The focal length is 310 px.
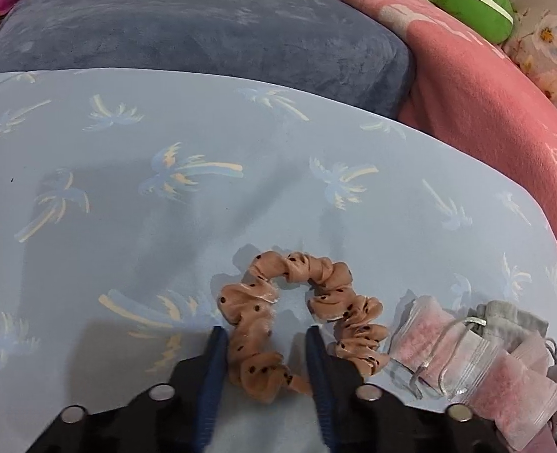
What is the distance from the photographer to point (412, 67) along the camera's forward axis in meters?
0.491

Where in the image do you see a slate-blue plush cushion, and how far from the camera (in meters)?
(202, 29), 0.313 meters

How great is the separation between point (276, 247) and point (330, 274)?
1.24 inches

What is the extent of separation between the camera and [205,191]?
6.32 inches

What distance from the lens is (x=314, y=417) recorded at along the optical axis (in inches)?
4.36

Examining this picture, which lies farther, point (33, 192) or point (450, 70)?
point (450, 70)

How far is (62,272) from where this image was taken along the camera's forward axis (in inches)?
4.64

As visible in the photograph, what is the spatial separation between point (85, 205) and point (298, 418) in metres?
0.147

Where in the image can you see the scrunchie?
(297,320)

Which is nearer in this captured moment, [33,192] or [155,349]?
[155,349]

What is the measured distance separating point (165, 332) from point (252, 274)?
4.4cm

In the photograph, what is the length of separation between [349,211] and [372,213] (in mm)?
16

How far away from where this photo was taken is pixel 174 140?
177 millimetres

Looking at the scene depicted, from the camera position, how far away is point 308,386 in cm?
10.8

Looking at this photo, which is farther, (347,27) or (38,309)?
(347,27)

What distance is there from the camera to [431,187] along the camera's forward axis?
0.696ft

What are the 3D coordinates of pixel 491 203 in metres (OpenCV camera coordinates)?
(0.196, -0.026, 0.234)

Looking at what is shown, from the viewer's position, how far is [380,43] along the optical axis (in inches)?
17.58

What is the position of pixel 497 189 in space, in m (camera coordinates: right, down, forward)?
(0.220, -0.042, 0.252)
